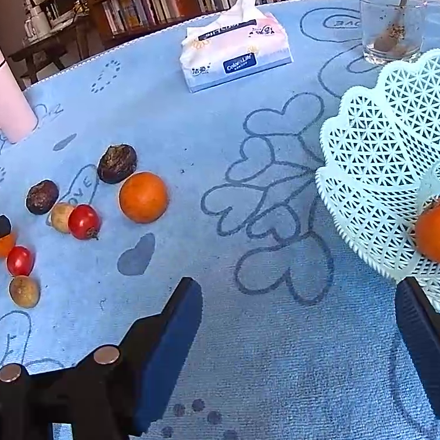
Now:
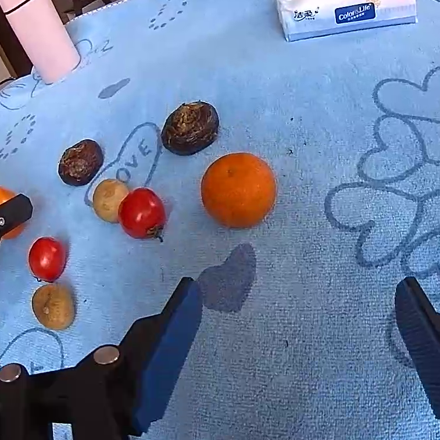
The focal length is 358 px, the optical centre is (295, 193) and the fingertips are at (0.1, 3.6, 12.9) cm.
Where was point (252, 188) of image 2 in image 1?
[150, 194]
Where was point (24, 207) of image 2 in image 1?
[4, 225]
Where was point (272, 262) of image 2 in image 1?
[164, 241]
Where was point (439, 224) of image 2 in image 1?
[276, 202]
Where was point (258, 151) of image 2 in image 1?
[158, 173]
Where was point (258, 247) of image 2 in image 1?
[157, 234]
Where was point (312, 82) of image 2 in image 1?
[202, 121]
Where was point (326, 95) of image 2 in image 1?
[211, 129]
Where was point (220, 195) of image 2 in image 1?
[130, 201]
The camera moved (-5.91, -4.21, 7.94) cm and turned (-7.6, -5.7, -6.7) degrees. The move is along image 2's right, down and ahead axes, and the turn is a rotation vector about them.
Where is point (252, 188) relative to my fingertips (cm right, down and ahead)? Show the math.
Same point in image 1: (150, 194)
Lens distortion: too large to triangulate
Depth by eye ≈ 17.4 cm
Right of the camera = (x - centre x) × depth / focal length = (252 - 295) × 17.4 / 358 = -2.1 cm
Down from the camera = (y - centre y) × depth / focal length = (188 - 193) × 17.4 / 358 = -0.2 cm
Offset = (right, down, depth) - fingertips = (-2.1, -0.2, 17.4) - (0.1, 3.6, 12.9) = (-2.2, -3.8, 4.5) cm
Would closing now pinch that exact spot? no
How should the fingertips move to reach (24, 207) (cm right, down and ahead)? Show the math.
Same point in image 1: (4, 225)
Lens distortion: noticeable, but triangulation still works here
Without the rotation = (4, 225) rotated by (7.6, 5.7, 6.7) degrees = (59, 147)
Disparity in y = 147 - 207 = -60 px
Pixels from centre = 147 - 193 = -46 px
Depth = (focal length × move down - pixels from centre × move ahead) / disparity = (358 × (-4.21) - (-46) × 7.94) / (-60) = (-1507.18 - (-365.24)) / (-60) = -1141.94 / (-60) = 19.0 cm
Right of the camera ≈ -18.2 cm
Down from the camera ≈ 1.0 cm
Offset = (right, down, depth) - fingertips = (-18.2, 1.0, 19.0) - (0.1, 3.6, 12.9) = (-18.3, -2.6, 6.1) cm
Would closing now pinch that exact spot? no
